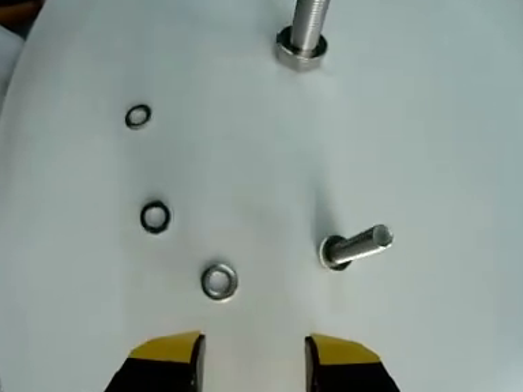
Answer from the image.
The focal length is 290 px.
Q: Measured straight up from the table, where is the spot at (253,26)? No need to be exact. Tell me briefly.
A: Its height is 0 mm.
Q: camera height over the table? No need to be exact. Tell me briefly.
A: It's 151 mm up.
